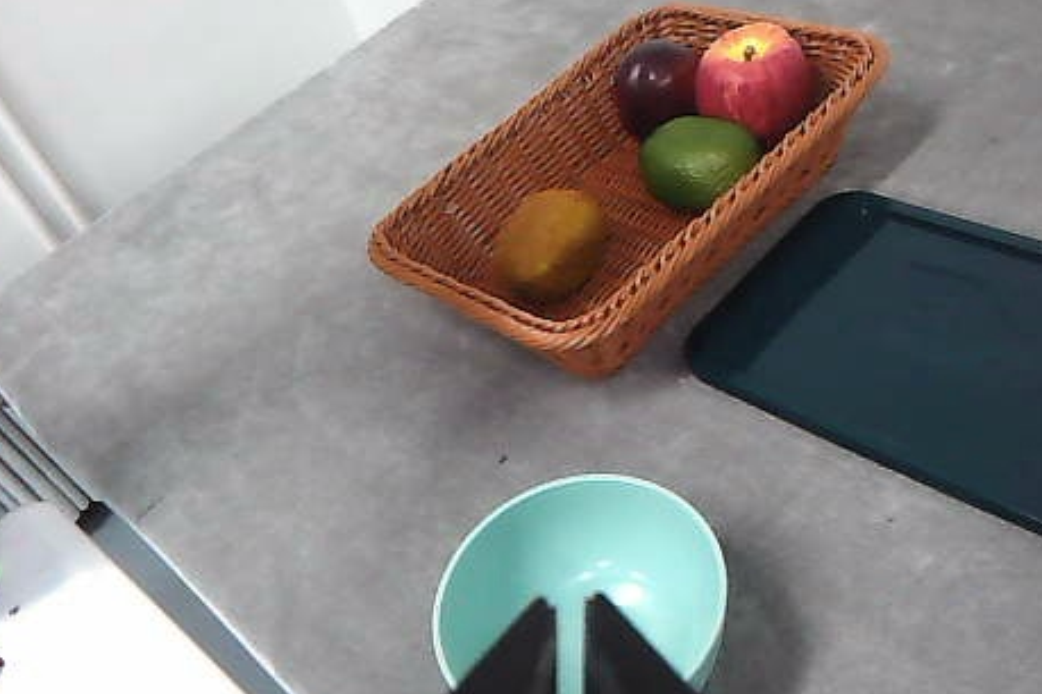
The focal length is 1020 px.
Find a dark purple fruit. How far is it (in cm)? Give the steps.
Pixel: (657, 82)
Edges: (619, 100), (699, 62)
Apparent size = √((699 − 619)² + (100 − 62)²) = 89 px
Physical size ≈ 5.5 cm
Depth = focal length × physical size ÷ apparent size = 1020 × 5.5 ÷ 89 = 63.0 cm
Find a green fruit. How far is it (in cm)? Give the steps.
Pixel: (702, 159)
Edges: (653, 194), (734, 122)
Apparent size = √((734 − 653)² + (194 − 122)²) = 108 px
Physical size ≈ 6.2 cm
Depth = focal length × physical size ÷ apparent size = 1020 × 6.2 ÷ 108 = 58.6 cm
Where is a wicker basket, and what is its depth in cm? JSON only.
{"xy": [477, 241], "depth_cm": 64.4}
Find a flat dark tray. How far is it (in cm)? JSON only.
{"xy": [1002, 377], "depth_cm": 48.7}
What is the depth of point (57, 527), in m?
0.593
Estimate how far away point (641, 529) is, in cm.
44.3
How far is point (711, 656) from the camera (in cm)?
39.1
